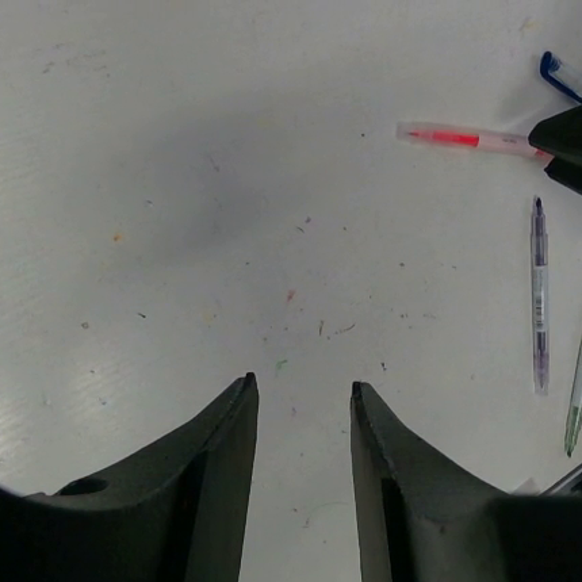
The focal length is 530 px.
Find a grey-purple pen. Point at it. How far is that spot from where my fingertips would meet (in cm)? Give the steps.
Where the fingertips would meet: at (304, 391), depth ≈ 14.9 cm
Grey-purple pen: at (539, 222), depth ≈ 35.6 cm
Forward = object depth − fingertip depth = 35.6 − 14.9 = 20.7 cm
Right of the fingertips ≈ 15.0 cm
Down from the fingertips ≈ -8.9 cm
Total distance = √(forward² + right² + down²) = √(20.7² + 15.0² + (-8.9)²) = 27.1 cm
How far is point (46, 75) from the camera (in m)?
0.218
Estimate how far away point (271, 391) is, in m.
0.299
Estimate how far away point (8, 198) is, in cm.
22.2
